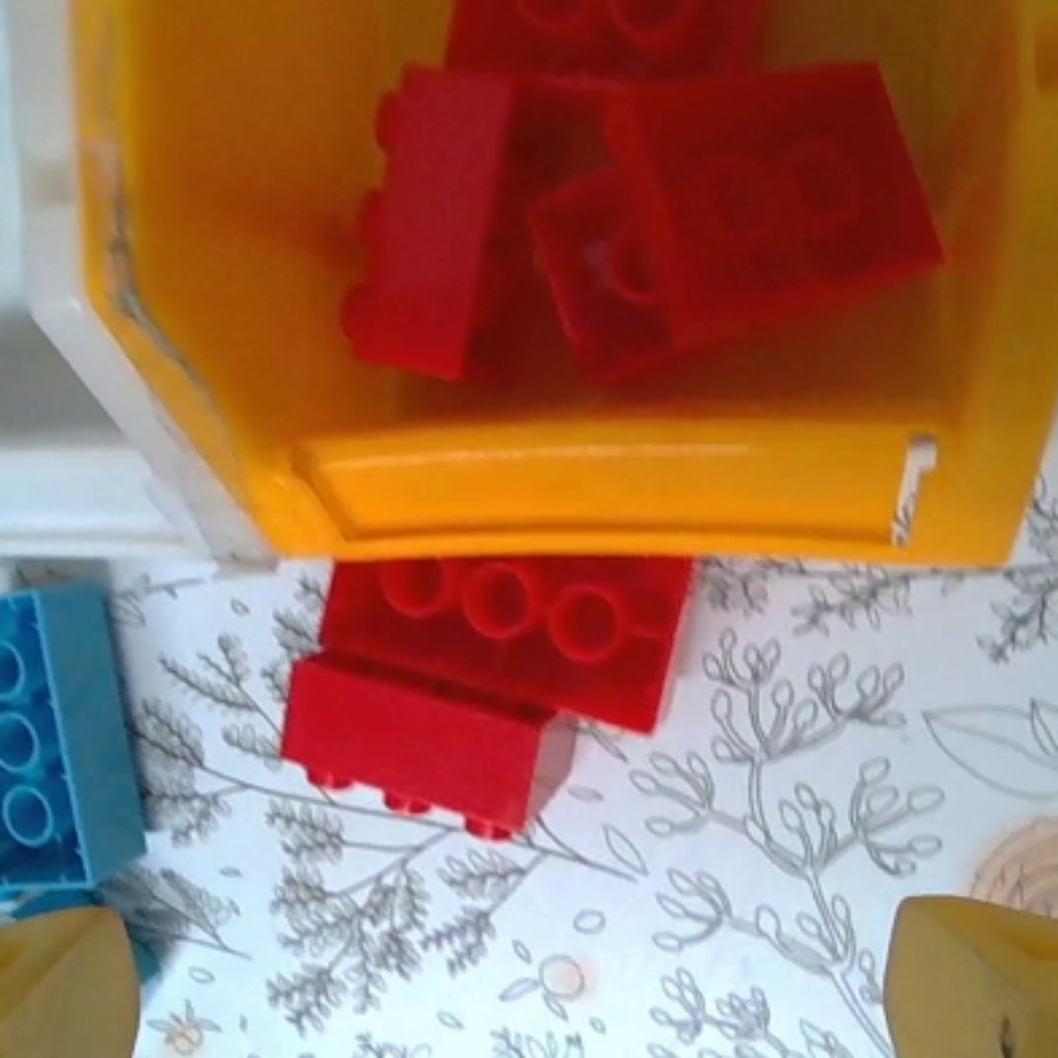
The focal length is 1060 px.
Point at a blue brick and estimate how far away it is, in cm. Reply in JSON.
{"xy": [25, 666], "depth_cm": 22.0}
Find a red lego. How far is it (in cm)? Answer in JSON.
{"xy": [475, 755], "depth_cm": 18.0}
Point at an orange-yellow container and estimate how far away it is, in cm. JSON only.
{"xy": [240, 39], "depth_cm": 16.0}
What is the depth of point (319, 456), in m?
0.167
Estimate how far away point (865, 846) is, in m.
0.191
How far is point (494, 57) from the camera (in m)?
0.173
